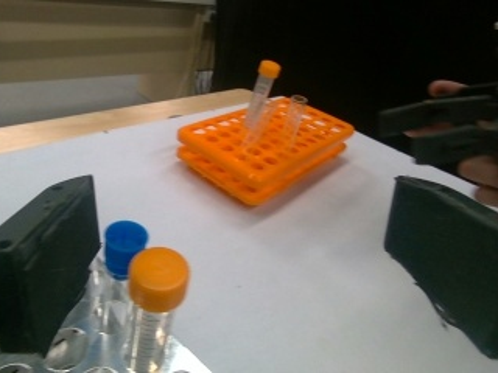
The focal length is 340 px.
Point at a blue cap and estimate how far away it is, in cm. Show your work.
Position in the image: (125, 237)
Endpoints: (126, 221), (126, 278)
Apparent span = 278 - 221 = 57 px
True span ≈ 2.2 cm
Distance = focal length * true span / apparent span = 340 * 2.2 / 57 = 13.1 cm
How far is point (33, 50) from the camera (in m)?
1.40
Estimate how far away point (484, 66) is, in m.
0.88
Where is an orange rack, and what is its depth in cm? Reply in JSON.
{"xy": [254, 170], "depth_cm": 33.9}
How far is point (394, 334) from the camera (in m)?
0.26
